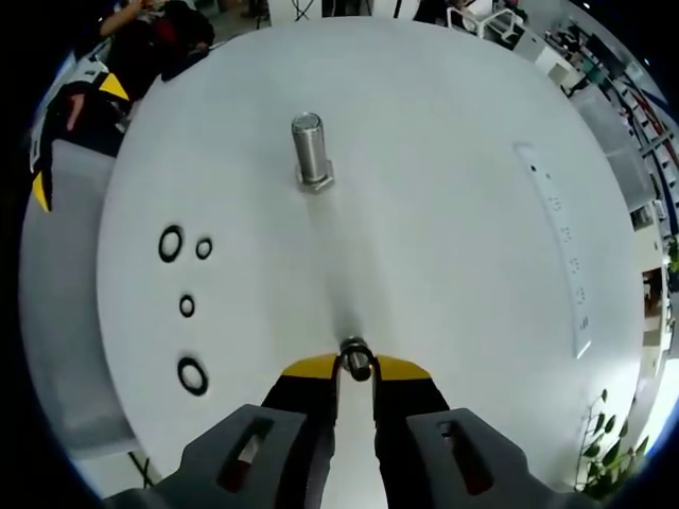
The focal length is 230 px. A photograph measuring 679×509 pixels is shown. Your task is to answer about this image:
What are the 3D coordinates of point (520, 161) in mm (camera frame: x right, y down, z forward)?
(214, -121, 199)

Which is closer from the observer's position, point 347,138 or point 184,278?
point 184,278

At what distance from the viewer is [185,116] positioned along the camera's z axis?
19.3cm

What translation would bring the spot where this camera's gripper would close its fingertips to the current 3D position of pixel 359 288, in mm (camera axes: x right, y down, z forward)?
(4, -41, 34)

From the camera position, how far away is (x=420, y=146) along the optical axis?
189 mm

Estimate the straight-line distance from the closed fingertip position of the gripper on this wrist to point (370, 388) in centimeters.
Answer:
4.0

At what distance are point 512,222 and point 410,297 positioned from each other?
0.137 m

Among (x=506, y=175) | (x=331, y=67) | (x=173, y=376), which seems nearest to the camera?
(x=173, y=376)

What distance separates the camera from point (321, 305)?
15.6cm

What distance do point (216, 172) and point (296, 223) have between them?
10.0 cm

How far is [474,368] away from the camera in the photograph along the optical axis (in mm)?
150

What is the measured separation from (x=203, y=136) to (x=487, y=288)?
0.323 meters

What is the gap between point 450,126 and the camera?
7.86 inches

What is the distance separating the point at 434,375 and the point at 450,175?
174 millimetres

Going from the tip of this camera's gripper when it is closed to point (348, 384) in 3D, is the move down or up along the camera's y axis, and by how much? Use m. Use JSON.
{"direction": "down", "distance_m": 0.028}

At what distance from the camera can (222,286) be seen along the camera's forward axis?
0.155 m

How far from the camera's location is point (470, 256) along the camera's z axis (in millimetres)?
169

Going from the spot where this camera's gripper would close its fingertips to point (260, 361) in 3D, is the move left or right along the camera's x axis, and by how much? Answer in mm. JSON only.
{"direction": "left", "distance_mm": 68}

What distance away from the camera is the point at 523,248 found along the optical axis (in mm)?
174

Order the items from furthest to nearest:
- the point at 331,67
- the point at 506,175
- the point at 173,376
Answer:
the point at 331,67 > the point at 506,175 > the point at 173,376

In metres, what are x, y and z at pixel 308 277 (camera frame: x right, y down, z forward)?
(-0.028, 0.013, 0.160)

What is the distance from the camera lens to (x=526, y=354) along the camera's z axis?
0.153 m

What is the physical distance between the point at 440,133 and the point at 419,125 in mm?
24

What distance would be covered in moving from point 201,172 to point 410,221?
200mm

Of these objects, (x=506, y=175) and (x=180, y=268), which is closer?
(x=180, y=268)

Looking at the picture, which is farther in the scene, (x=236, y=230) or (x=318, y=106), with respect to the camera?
(x=318, y=106)

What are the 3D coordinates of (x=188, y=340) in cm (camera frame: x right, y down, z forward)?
(-13.2, 6.7, 14.3)
